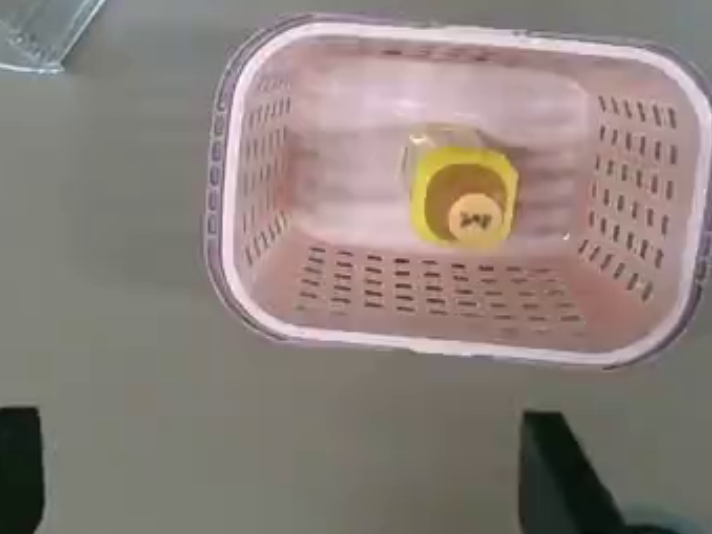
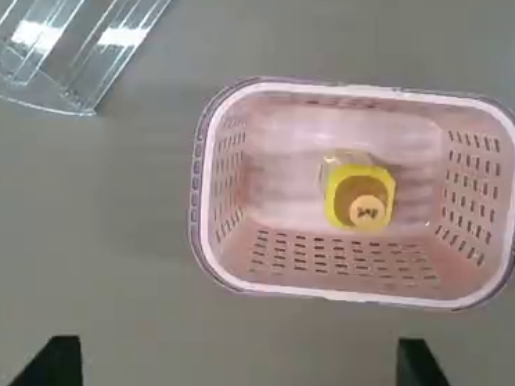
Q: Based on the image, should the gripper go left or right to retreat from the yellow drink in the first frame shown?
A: left
